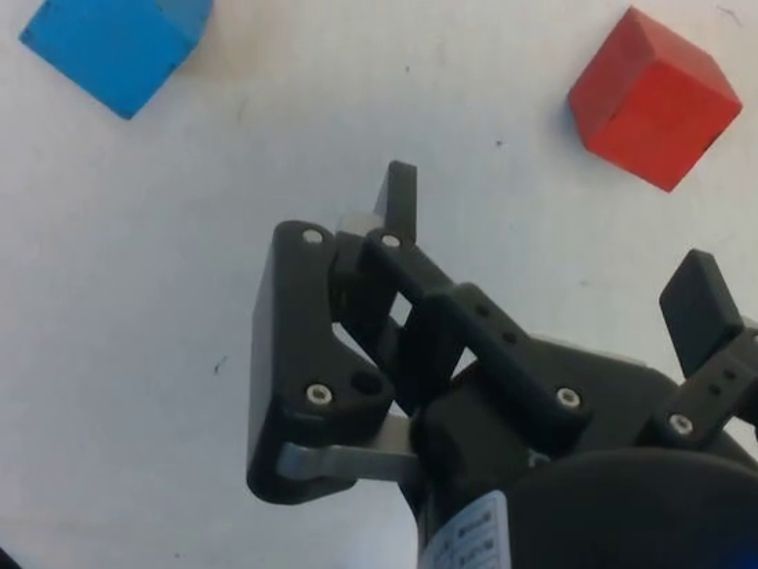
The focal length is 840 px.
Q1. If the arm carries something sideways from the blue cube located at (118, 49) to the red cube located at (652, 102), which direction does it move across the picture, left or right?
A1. right

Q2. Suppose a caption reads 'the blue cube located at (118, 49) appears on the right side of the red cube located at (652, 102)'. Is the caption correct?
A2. no

